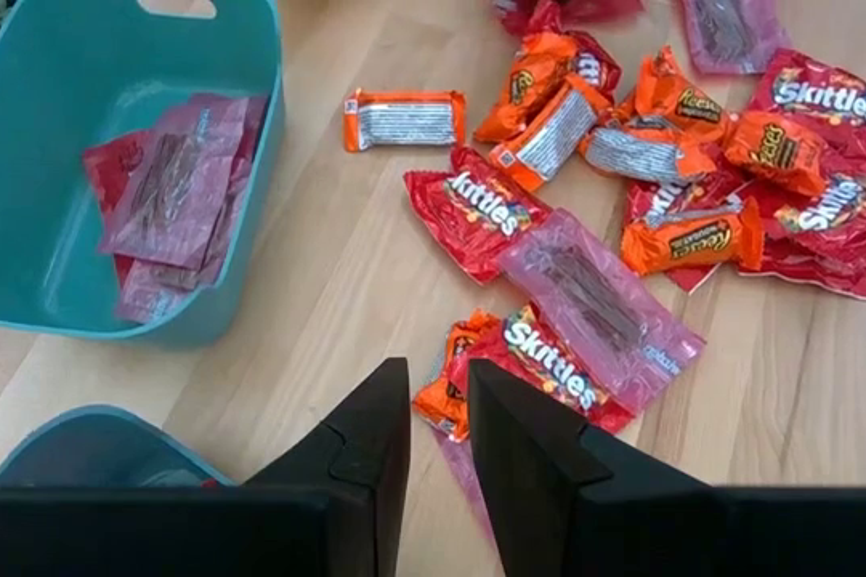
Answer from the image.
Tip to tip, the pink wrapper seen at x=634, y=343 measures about 110 mm.
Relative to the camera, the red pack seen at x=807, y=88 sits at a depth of 323 mm.
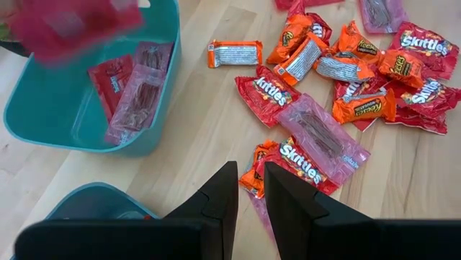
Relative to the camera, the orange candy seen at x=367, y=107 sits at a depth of 280 mm.
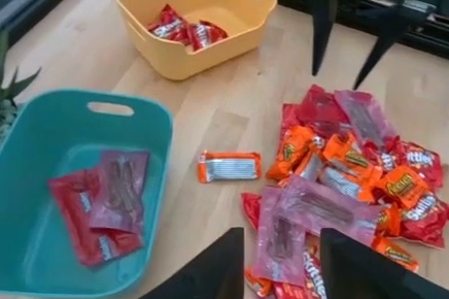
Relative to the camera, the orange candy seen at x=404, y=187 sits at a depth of 413 mm.
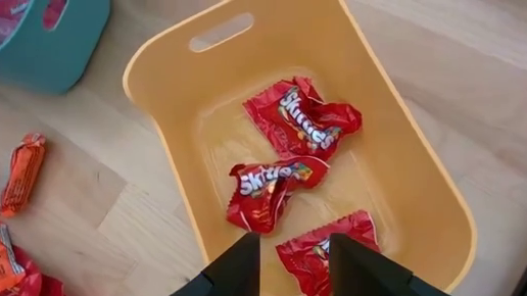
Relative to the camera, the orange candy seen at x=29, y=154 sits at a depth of 279 mm.
